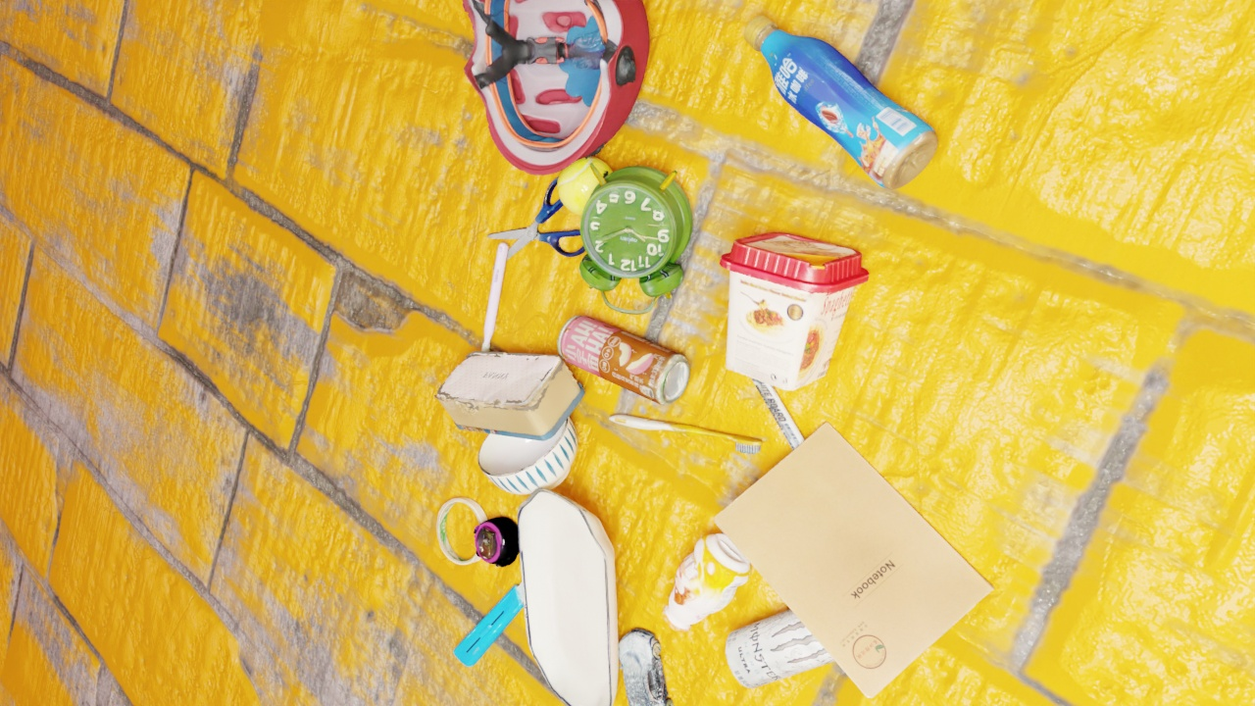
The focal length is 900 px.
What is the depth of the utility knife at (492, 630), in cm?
112.0
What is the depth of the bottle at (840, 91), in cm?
83.1
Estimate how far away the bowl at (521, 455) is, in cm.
103.5
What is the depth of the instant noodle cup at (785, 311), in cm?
84.1
